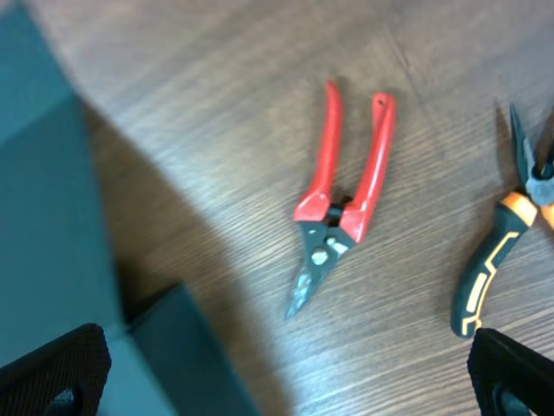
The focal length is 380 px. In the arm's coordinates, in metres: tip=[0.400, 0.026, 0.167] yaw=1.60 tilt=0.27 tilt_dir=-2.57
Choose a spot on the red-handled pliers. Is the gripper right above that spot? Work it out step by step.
Red-handled pliers: pixel (332, 223)
Spot straight below the gripper: (324, 211)
Error right in the image: about 0.006 m
Error up in the image: about -0.009 m
Image right, in the arm's axes = (cos(yaw), sin(yaw)) = (cos(1.60), sin(1.60)) = (-0.029, 1.000)
Image up, in the arm's axes = (-sin(yaw), cos(yaw)) = (-1.000, -0.029)
Move = error right * image right + error up * image up = 0.006 * (-0.029, 1.000) + (-0.009) * (-1.000, -0.029) = (0.009, 0.006) m
New position = tip + move = (0.400, 0.026) + (0.009, 0.006) = (0.409, 0.032) m
Length of the move = sqrt(0.009^2 + 0.006^2) = 0.011 m
Lined up (within 0.02 m)? 0.011 < 0.02, so yes
